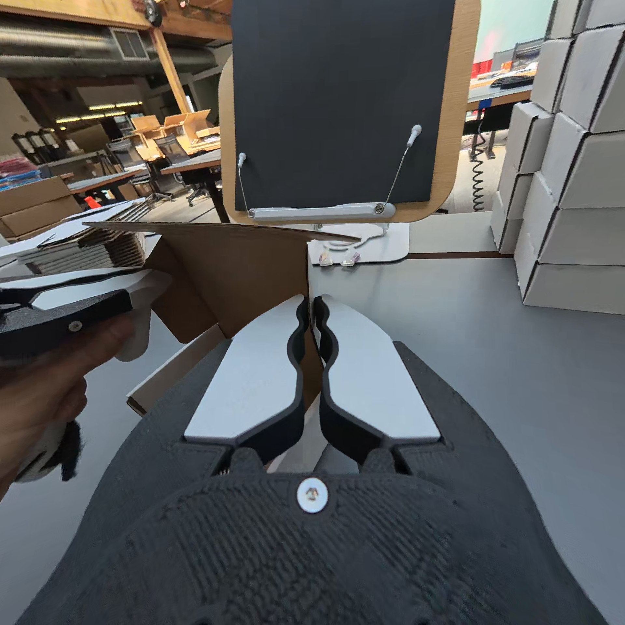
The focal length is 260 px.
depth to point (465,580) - 4.0cm
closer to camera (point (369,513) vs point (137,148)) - point (369,513)
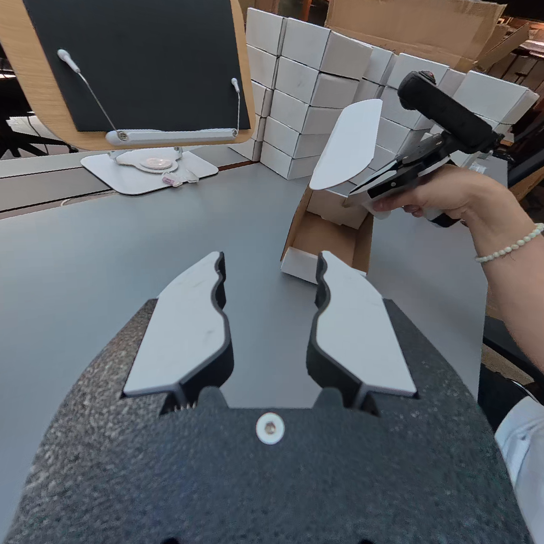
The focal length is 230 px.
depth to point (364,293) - 9.3cm
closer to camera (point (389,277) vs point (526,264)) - point (526,264)
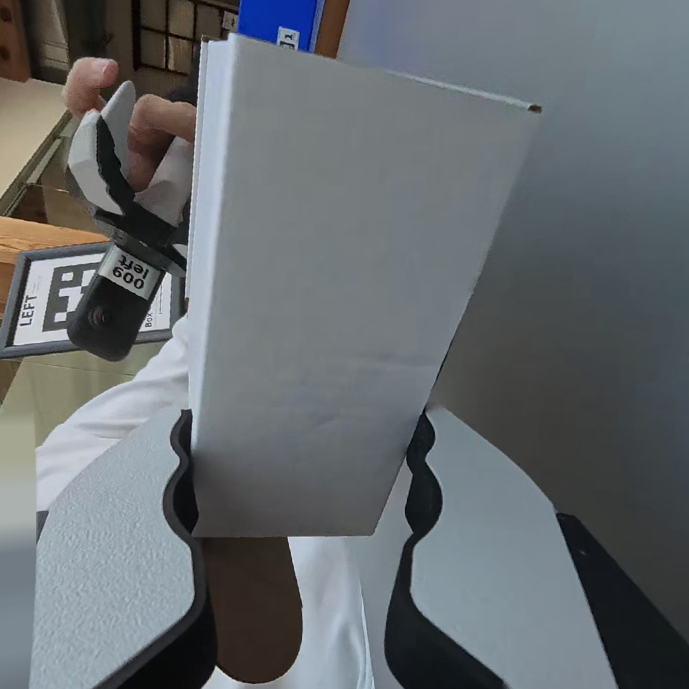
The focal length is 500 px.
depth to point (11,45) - 498.8cm
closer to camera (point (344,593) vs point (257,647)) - point (257,647)
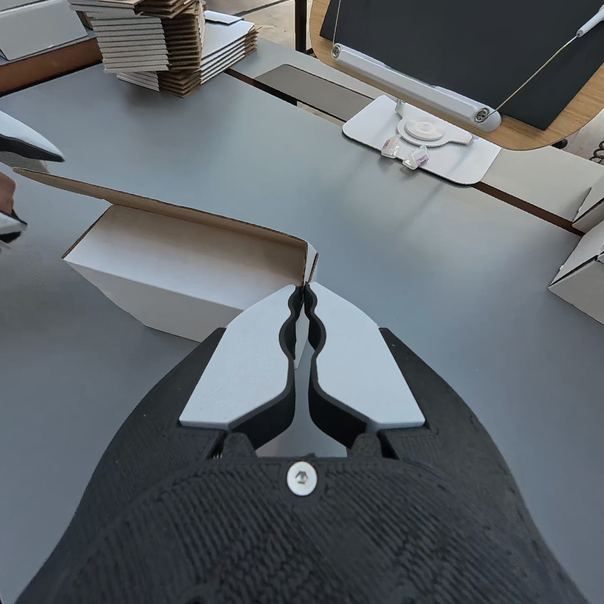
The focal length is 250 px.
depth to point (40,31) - 45.7cm
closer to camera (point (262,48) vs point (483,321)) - point (483,321)
